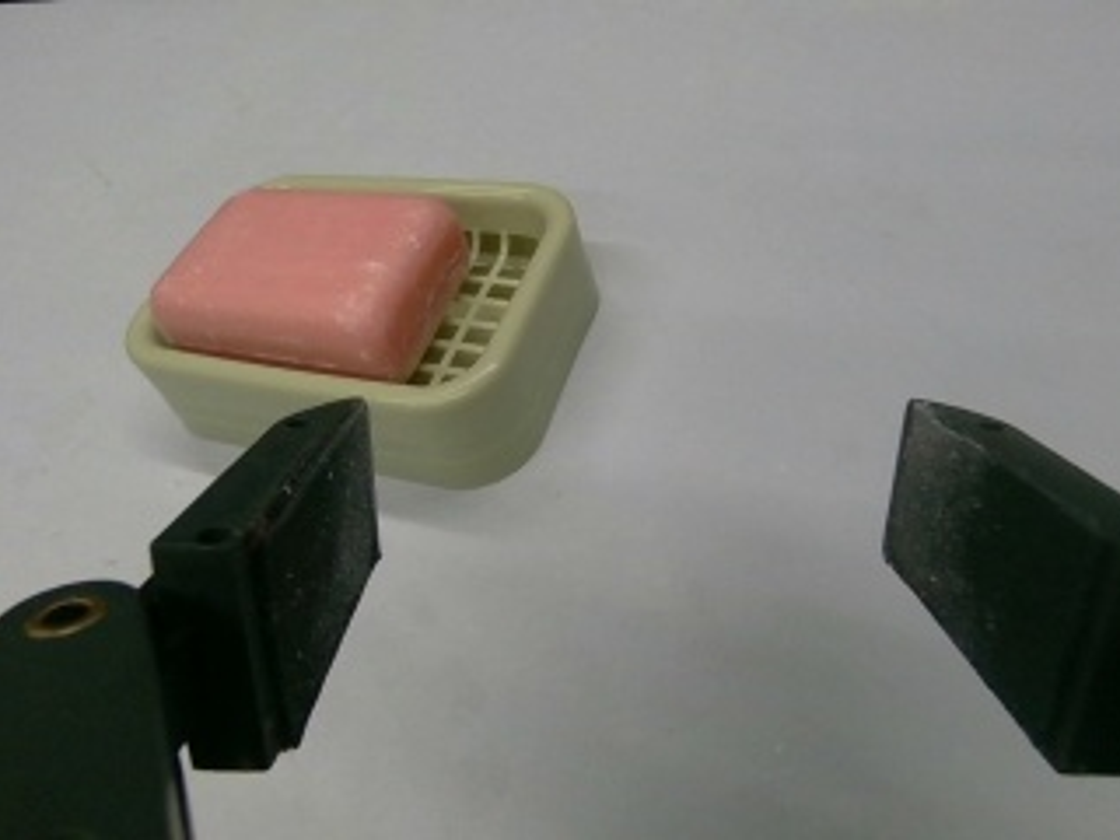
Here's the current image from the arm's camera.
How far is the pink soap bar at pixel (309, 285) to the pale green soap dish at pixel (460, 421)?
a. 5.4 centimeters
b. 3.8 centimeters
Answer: a
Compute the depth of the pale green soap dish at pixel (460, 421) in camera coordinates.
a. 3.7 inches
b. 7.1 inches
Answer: b
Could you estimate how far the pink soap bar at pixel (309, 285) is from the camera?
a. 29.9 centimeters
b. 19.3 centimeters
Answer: b
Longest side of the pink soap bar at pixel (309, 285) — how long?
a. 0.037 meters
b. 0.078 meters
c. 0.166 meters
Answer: b
